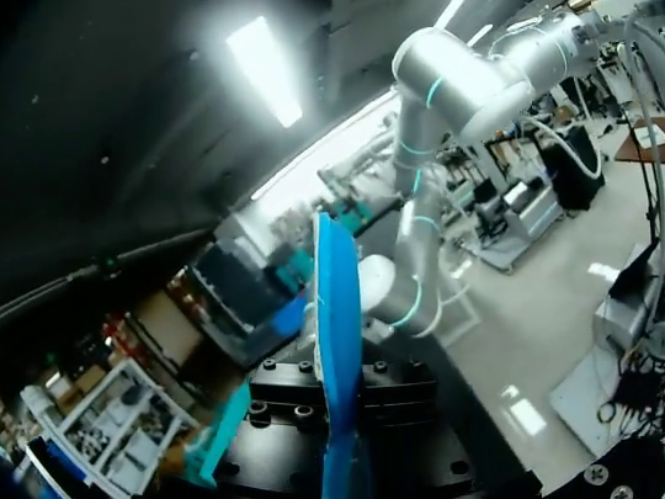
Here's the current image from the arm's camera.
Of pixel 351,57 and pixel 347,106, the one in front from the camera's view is pixel 351,57.
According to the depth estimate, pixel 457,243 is 247 centimeters from the camera.
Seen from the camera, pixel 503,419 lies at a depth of 77 centimeters.
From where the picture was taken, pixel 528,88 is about 22 centimeters away.
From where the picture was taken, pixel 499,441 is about 26 centimeters away.
